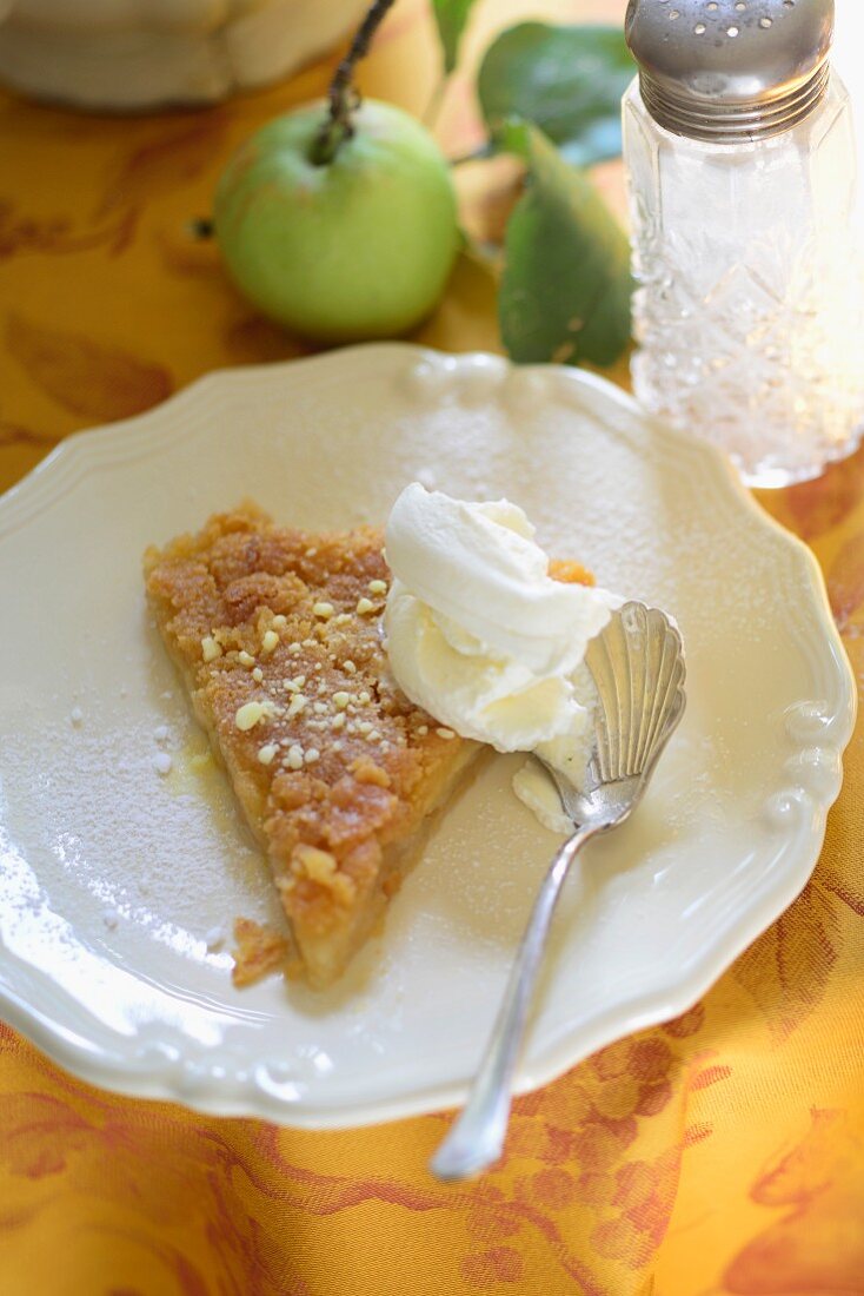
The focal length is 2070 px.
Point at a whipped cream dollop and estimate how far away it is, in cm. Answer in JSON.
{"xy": [489, 625], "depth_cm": 46.0}
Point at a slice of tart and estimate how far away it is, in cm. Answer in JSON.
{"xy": [304, 718], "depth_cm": 47.6}
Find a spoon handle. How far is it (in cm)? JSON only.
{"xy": [505, 1039], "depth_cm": 41.1}
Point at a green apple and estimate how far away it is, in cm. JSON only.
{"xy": [340, 224], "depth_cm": 55.7}
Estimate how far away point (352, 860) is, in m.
0.448
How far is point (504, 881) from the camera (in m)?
0.455
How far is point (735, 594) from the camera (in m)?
0.499
